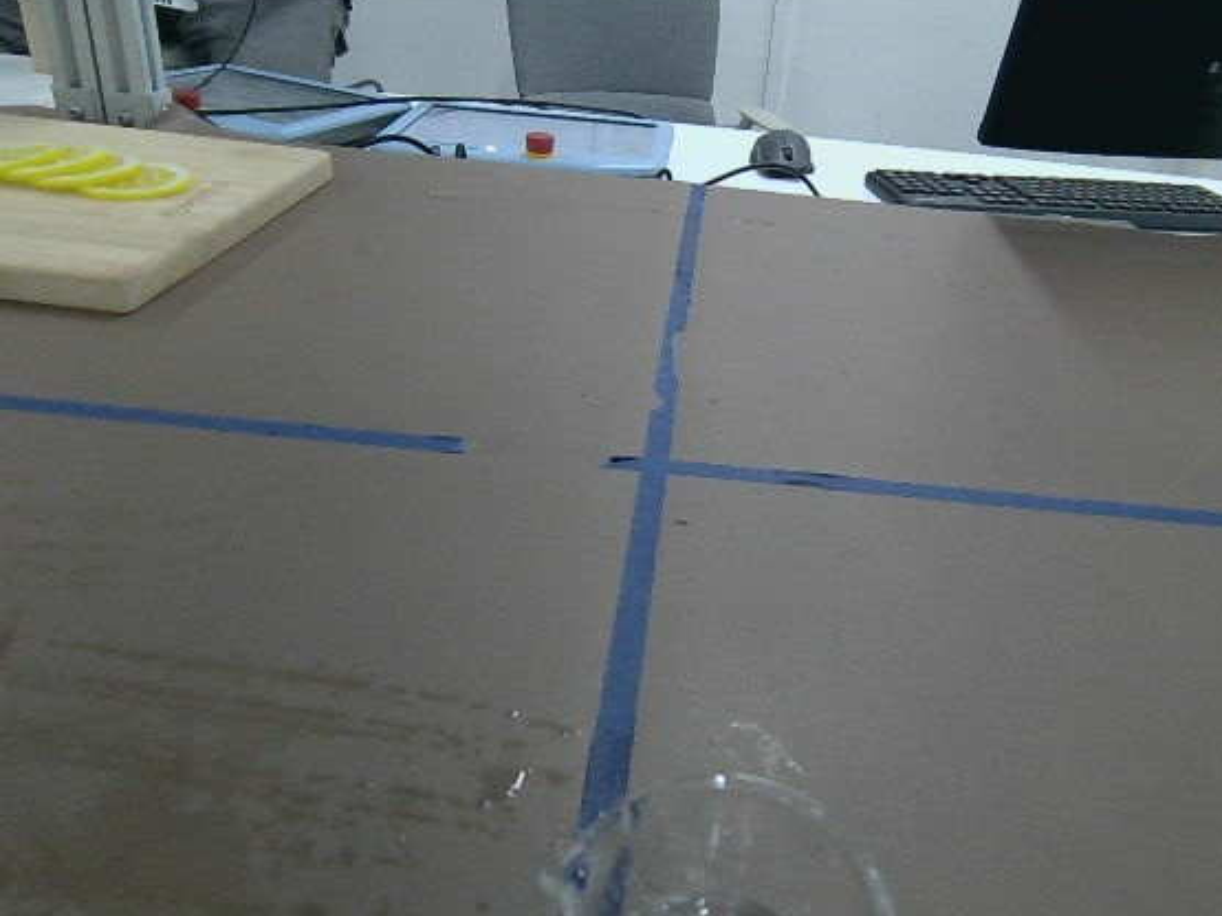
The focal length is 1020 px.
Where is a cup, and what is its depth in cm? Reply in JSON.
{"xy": [712, 892], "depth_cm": 22.5}
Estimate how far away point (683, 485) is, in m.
0.374
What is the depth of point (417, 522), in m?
0.336
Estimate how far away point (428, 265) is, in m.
0.539
